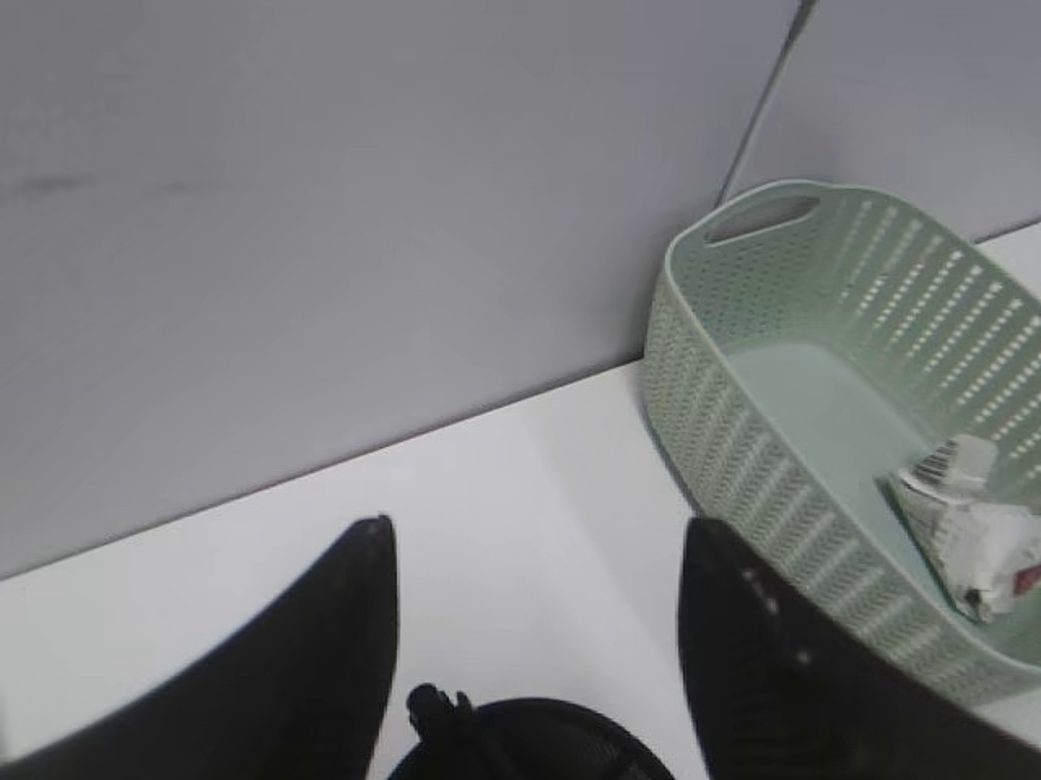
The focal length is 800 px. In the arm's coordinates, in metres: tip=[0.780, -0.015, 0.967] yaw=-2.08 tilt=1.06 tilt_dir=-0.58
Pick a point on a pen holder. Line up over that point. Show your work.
Pen holder: pixel (537, 749)
Spot straight below the gripper: (476, 744)
Gap right in the image ≈ 0.016 m
Gap up in the image ≈ 0.002 m
Image right, in the arm's axes = (cos(yaw), sin(yaw)) = (cos(-2.08), sin(-2.08)) = (-0.487, -0.873)
Image up, in the arm's axes = (-sin(yaw), cos(yaw)) = (0.873, -0.487)
Move = gap right * image right + gap up * image up = 0.016 * (-0.487, -0.873) + 0.002 * (0.873, -0.487) = (-0.006, -0.015) m
Target = tip + move = (0.780, -0.015) + (-0.006, -0.015) = (0.774, -0.030) m
Distance to move = sqrt((-0.006)^2 + (-0.015)^2) = 0.016 m
Lined up already (within 0.02 m)? 0.016 < 0.02, so yes
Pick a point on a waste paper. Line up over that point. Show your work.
Waste paper: pixel (968, 520)
Spot straight below the gripper: (476, 744)
Gap right in the image ≈ 0.204 m
Gap up in the image ≈ 0.112 m
Image right, in the arm's axes = (cos(yaw), sin(yaw)) = (cos(-2.08), sin(-2.08)) = (-0.487, -0.873)
Image up, in the arm's axes = (-sin(yaw), cos(yaw)) = (0.873, -0.487)
Move = gap right * image right + gap up * image up = 0.204 * (-0.487, -0.873) + 0.112 * (0.873, -0.487) = (-0.002, -0.233) m
Target = tip + move = (0.780, -0.015) + (-0.002, -0.233) = (0.778, -0.248) m
Distance to move = sqrt((-0.002)^2 + (-0.233)^2) = 0.233 m
Lined up already (within 0.02 m)? 0.233 >= 0.02, so no
